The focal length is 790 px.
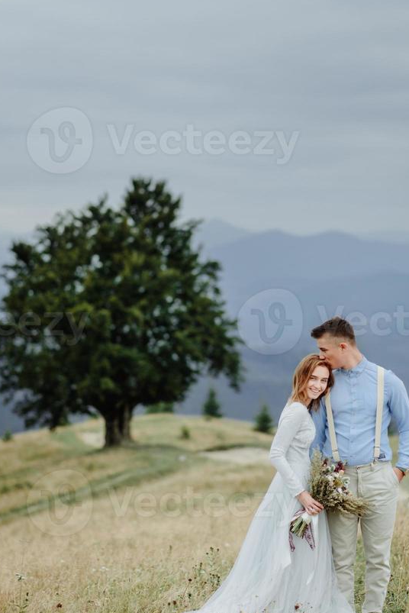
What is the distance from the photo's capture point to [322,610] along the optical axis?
6669 mm

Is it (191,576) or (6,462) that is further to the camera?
(6,462)

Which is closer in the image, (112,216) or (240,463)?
(240,463)

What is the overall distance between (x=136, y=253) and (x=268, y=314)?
11576 mm

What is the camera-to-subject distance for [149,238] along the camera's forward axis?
4186 cm

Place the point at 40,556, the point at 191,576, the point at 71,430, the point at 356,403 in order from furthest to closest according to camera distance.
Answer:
1. the point at 71,430
2. the point at 40,556
3. the point at 191,576
4. the point at 356,403

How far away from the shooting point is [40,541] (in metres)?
17.7

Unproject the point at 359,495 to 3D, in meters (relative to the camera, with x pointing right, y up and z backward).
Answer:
(1.35, -1.64, -6.82)

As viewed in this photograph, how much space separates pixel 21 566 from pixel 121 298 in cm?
2913

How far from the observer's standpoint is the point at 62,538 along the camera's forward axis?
61.8 ft

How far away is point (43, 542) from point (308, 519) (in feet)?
39.6

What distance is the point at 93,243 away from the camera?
41.2 meters

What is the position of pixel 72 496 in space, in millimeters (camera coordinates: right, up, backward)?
(-5189, -7445, -30696)

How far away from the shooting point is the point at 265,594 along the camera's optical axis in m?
6.63

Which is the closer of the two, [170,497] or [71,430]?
[170,497]

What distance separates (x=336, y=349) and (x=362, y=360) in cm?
33

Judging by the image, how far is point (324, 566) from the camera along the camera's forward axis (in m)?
6.77

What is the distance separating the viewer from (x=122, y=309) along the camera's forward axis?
38.6 metres

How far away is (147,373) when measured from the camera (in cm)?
3750

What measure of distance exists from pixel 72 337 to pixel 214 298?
8142mm

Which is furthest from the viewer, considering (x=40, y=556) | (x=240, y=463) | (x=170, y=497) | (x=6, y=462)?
(x=6, y=462)

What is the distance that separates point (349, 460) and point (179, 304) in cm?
3450

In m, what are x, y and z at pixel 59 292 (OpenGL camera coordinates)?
(-7.17, 0.68, -39.16)
